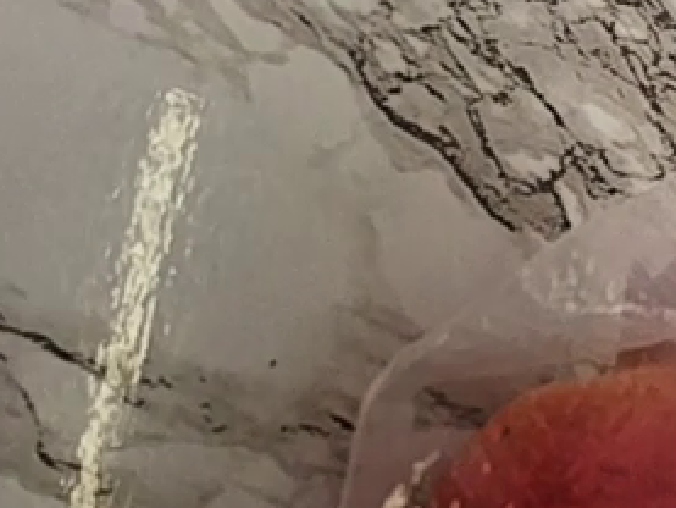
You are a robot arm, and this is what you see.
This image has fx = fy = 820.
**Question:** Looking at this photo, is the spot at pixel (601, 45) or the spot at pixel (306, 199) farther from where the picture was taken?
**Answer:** Farther: the spot at pixel (601, 45)

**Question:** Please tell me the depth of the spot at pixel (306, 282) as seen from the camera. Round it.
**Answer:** Depth: 12 cm.

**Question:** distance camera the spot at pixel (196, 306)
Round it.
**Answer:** The depth is 11 cm.

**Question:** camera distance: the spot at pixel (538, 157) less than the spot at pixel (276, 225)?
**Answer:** no

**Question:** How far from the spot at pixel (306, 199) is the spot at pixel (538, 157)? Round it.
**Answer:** roughly 4 cm

